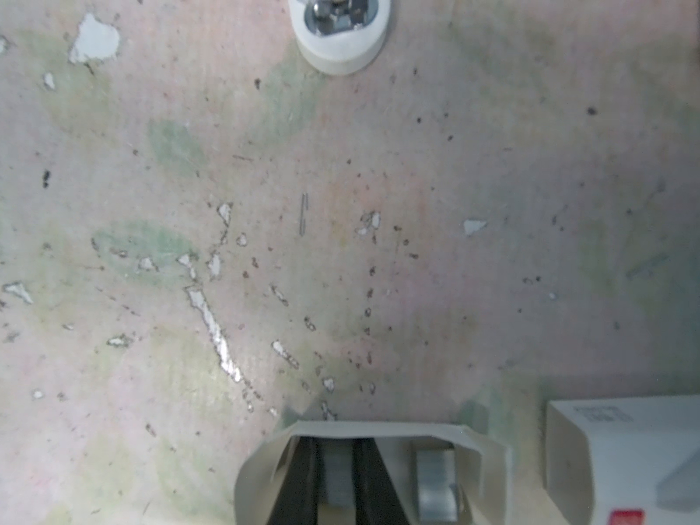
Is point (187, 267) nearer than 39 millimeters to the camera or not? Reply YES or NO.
NO.

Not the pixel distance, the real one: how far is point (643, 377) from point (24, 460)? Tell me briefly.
approx 208 millimeters

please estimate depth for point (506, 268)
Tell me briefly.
That's 93 millimeters.

